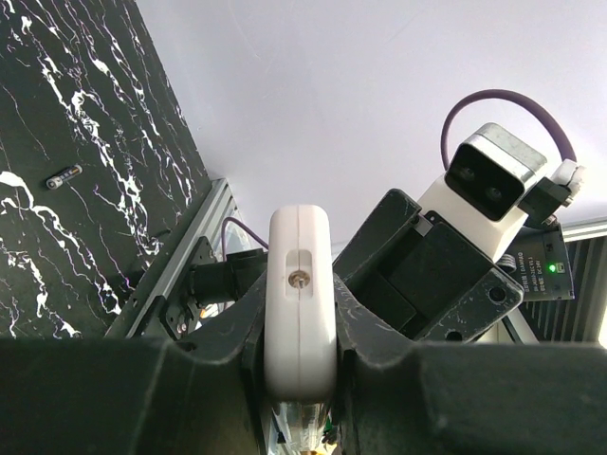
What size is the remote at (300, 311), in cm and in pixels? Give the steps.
Physical size ~ 5.0 cm
Opposite edges: (300, 205), (300, 401)
Size in pixels = 401 - 205 = 196 px
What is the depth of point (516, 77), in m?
0.68
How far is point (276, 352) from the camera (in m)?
0.08
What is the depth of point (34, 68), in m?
0.36
